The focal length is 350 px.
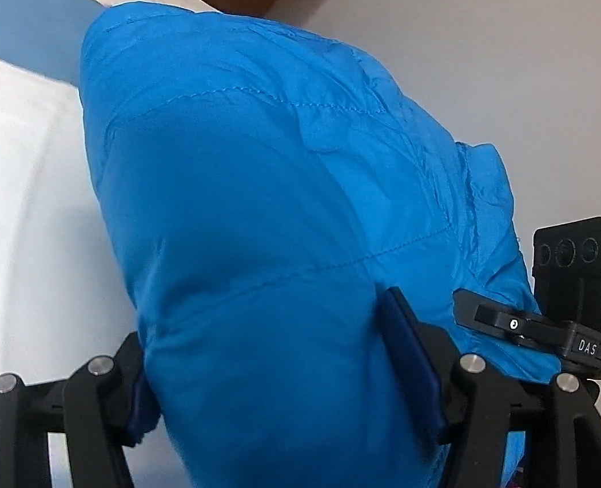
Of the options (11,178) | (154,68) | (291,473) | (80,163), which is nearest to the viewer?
(291,473)

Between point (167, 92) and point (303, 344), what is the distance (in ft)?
0.328

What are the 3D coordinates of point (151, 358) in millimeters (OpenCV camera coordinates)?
(-40, 32, 85)

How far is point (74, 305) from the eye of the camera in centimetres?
16.0

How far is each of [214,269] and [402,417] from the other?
0.067 metres

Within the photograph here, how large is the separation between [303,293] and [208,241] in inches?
1.16

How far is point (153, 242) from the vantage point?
0.094 metres

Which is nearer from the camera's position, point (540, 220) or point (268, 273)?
point (268, 273)

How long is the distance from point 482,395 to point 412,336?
0.028 m

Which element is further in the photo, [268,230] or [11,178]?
[11,178]

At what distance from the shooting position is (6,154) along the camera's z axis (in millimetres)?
170

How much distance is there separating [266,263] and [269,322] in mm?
17

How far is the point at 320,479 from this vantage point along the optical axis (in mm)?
73

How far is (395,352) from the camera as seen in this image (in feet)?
0.317

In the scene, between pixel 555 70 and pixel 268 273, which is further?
pixel 555 70

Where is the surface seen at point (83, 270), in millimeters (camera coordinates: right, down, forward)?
(-127, 18, 177)

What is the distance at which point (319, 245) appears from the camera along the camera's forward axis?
4.19 inches

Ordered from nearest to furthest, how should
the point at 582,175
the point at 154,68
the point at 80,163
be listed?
the point at 154,68 < the point at 80,163 < the point at 582,175

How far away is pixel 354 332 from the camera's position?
0.321 ft

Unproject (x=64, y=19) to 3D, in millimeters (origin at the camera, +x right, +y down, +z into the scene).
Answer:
(-298, -276, 296)

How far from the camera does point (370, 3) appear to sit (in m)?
1.460

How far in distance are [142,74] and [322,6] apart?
6.958ft

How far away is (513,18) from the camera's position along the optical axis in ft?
2.971
